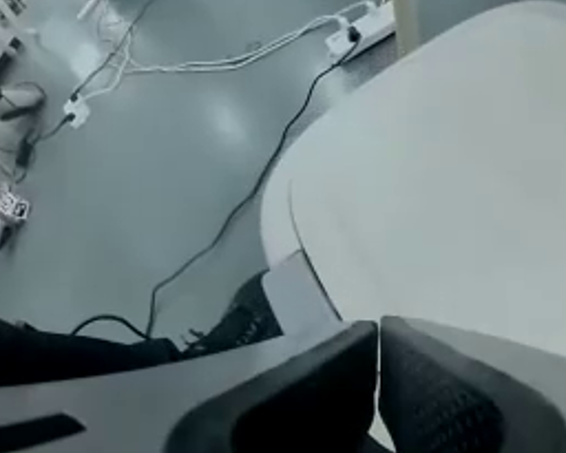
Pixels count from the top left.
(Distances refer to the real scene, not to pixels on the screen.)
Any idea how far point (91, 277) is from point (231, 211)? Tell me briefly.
The distance is about 480 mm.

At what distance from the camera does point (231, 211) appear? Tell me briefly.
Roughly 775 mm.

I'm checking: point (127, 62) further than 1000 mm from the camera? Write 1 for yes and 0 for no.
1

